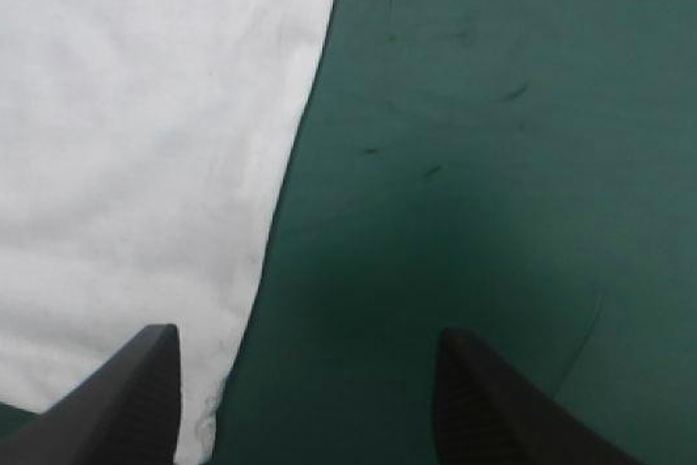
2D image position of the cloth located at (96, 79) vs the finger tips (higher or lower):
higher
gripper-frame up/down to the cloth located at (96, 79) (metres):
up: 0.037
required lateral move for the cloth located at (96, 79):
left
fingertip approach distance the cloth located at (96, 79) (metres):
0.104
